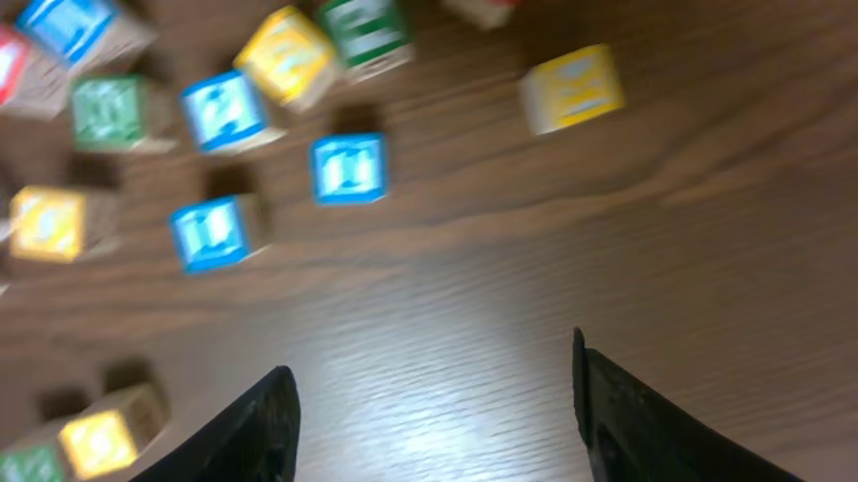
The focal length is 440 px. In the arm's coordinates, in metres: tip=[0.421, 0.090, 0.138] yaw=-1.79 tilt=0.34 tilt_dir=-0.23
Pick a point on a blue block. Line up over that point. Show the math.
Blue block: pixel (209, 233)
Where the gripper would land: (424, 277)
Offset right in the picture ≈ -0.102 m
Offset up in the picture ≈ 0.026 m
Picture right, in the arm's axes = (cos(yaw), sin(yaw)) = (cos(-1.79), sin(-1.79)) = (-0.217, -0.976)
Picture up, in the arm's axes = (-sin(yaw), cos(yaw)) = (0.976, -0.217)
Move = offset right × picture right + offset up × picture up = -0.102 × (-0.217, -0.976) + 0.026 × (0.976, -0.217) = (0.048, 0.094) m
Target = tip + move = (0.421, 0.090) + (0.048, 0.094) = (0.469, 0.184) m
Distance to move = √(0.048² + 0.094²) = 0.106 m
Lined up already (within 0.02 m)? 0.106 ≥ 0.02, so no
